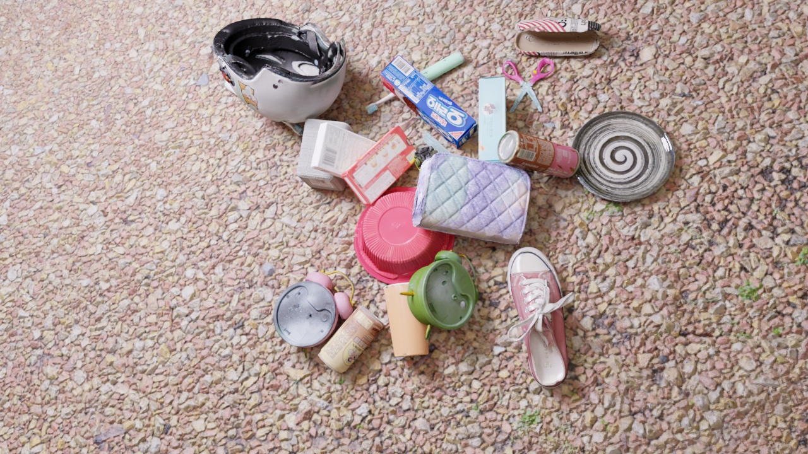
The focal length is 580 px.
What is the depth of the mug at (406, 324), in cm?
100.6
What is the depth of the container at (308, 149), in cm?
112.0
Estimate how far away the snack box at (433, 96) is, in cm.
111.3
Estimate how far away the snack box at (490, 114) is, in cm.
108.2
